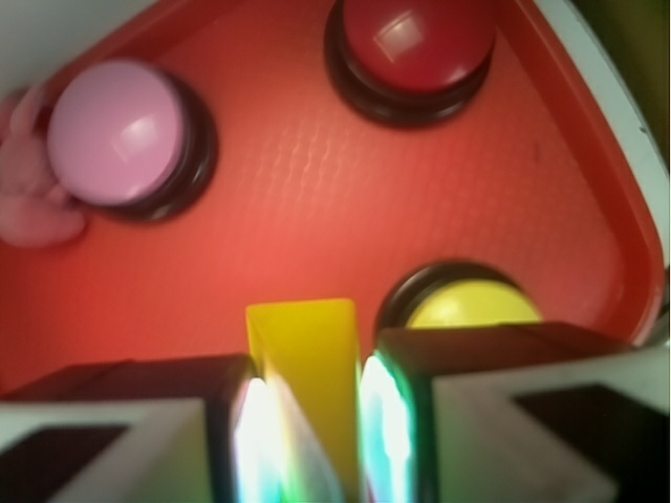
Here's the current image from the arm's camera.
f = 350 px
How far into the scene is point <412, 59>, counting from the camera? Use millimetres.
~151 millimetres
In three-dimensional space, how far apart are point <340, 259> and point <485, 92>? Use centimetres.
~12.2 centimetres
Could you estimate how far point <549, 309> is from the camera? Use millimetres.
~190 millimetres
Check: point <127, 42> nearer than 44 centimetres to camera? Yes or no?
Yes
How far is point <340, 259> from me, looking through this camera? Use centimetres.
~19.2 centimetres
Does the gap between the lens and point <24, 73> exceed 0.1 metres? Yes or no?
Yes
